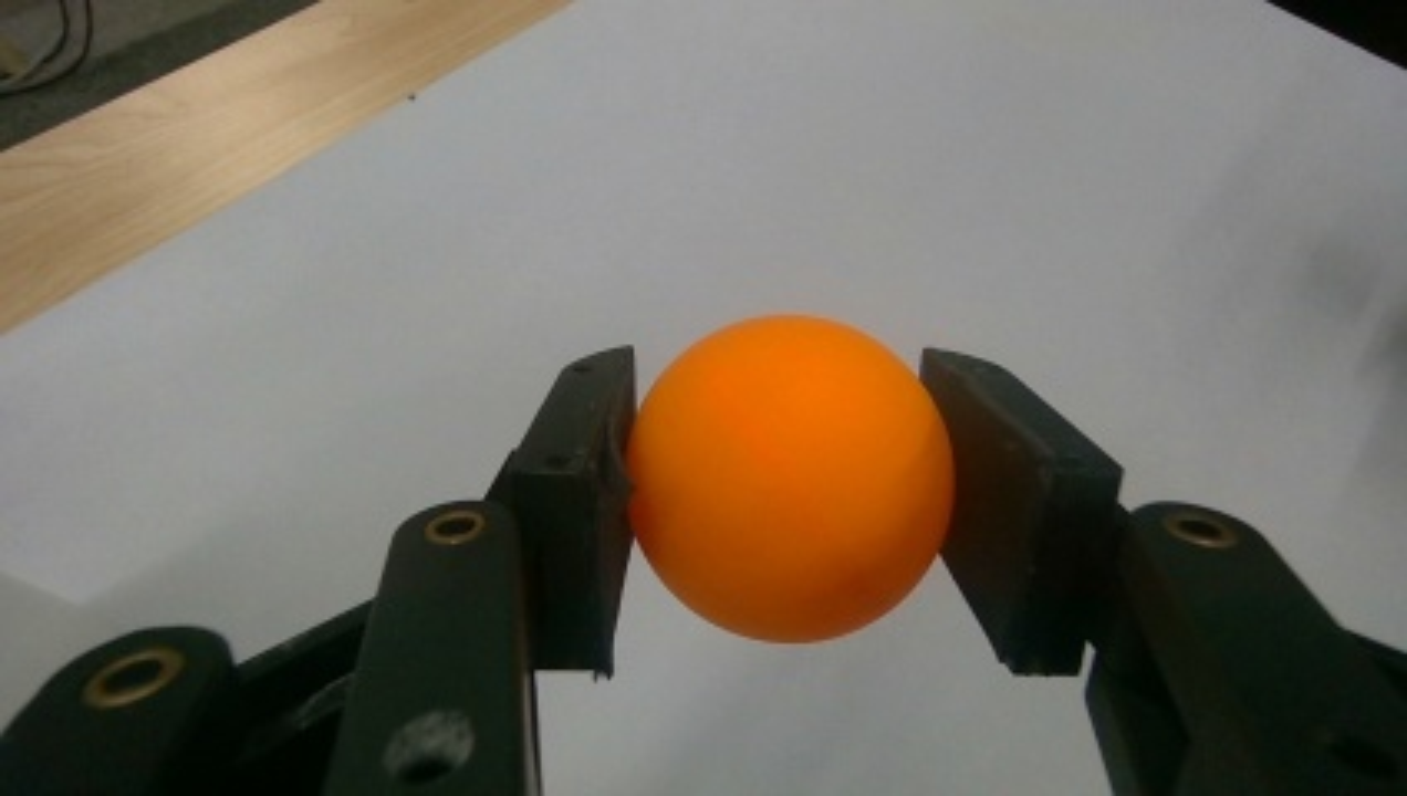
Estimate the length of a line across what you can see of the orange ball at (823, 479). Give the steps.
True size ≈ 4.0 cm
Endpoints: (632, 479), (950, 479)
Size in pixels = 950 - 632 = 318 px
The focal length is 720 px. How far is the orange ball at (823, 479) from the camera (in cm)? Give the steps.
Depth = focal length × true size / size in pixels = 720 × 4.0 / 318 = 9.1 cm
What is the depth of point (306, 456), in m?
0.233
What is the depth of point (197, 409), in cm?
23.6
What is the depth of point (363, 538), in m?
0.223
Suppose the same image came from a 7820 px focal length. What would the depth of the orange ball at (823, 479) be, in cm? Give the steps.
Depth = focal length × true size / size in pixels = 7820 × 4.0 / 318 = 98.4 cm
